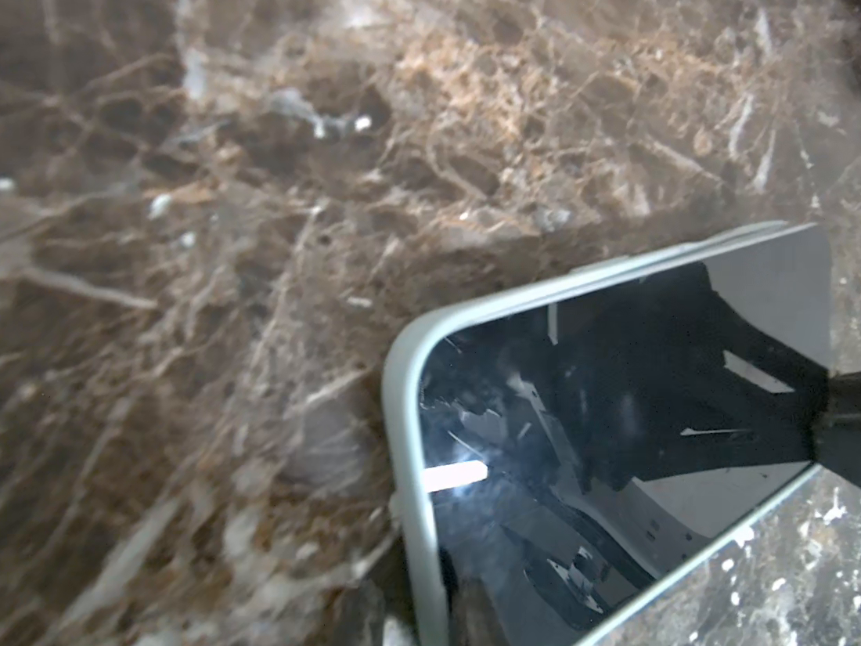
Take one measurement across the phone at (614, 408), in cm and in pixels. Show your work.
Real size: about 7.5 cm
Edge pixels: (580, 269), (660, 592)
Apparent size = sqrt((660 - 580)^2 + (592 - 269)^2) = 333 px
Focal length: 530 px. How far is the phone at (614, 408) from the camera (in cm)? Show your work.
Depth = focal length * real size / apparent size = 530 * 7.5 / 333 = 11.9 cm
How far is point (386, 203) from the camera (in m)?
0.105
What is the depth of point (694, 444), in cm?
13.4
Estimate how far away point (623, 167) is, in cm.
13.9
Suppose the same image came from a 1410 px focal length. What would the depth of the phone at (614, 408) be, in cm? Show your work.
Depth = focal length * real size / apparent size = 1410 * 7.5 / 333 = 31.8 cm
